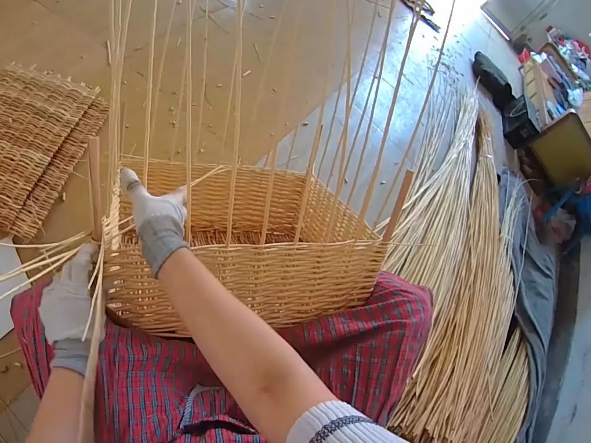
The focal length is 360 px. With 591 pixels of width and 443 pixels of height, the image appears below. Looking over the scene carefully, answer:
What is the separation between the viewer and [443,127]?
64.33 inches

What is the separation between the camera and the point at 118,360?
1.456ft

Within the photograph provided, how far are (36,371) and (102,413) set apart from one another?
5.21 inches

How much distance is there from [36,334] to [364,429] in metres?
0.465

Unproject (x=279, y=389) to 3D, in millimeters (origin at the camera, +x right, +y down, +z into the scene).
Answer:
(-10, 166, 330)

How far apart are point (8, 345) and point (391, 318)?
84.8cm

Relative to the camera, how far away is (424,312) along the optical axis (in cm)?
60.9

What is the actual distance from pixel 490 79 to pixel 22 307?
277.6 centimetres

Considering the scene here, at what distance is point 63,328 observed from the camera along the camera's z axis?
36.7 cm

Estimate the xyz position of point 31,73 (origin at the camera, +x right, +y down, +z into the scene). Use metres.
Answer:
(-0.789, -0.507, 0.832)

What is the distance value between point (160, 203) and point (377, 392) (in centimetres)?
45.5

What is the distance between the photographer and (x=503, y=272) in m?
1.346

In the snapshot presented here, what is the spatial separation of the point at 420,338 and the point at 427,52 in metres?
1.856

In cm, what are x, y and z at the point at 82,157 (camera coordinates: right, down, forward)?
(-57.2, -19.0, 84.6)

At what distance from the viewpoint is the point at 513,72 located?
8.587 ft

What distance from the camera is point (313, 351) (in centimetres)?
59.2

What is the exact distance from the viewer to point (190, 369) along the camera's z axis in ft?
1.801

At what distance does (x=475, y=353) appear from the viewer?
1072 mm
